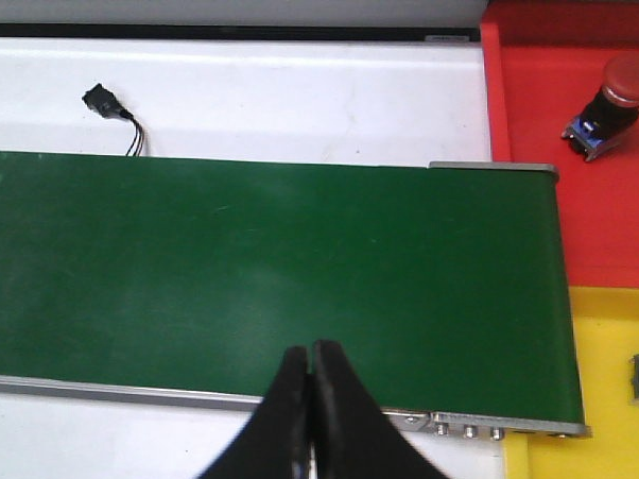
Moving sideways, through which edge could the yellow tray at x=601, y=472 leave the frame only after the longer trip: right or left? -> left
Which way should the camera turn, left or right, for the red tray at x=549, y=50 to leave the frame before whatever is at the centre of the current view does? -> left
